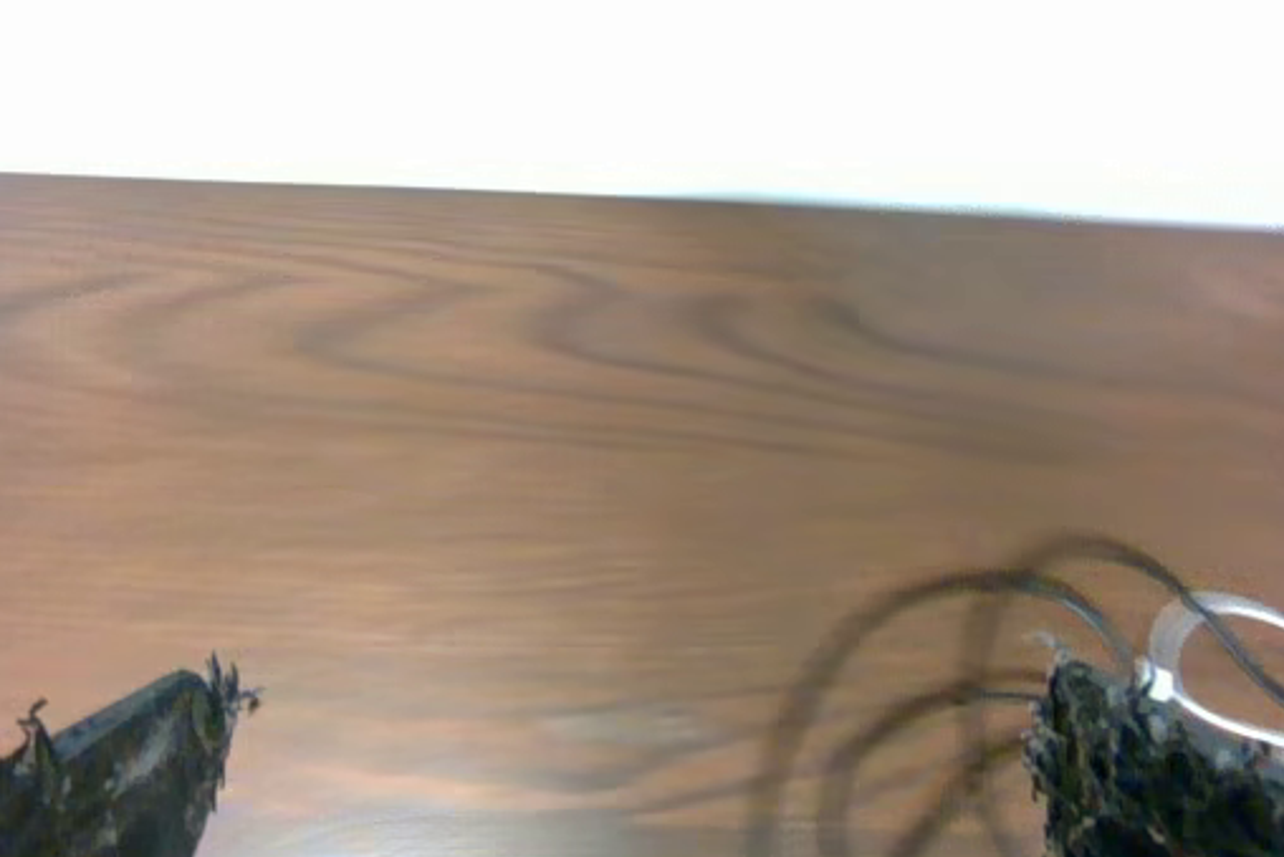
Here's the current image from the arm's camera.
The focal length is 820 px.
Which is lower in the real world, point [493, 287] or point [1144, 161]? Point [493, 287] is lower.
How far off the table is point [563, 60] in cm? Its height is 11.0cm.
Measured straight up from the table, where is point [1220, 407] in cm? Its height is 0.0cm.
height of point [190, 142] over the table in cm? It's 4.0cm up.
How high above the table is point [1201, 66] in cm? It's 11.5cm up.
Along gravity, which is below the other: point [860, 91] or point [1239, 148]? It's point [1239, 148].
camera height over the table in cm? The camera is at 43.9cm.
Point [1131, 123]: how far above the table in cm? Its height is 7.5cm.
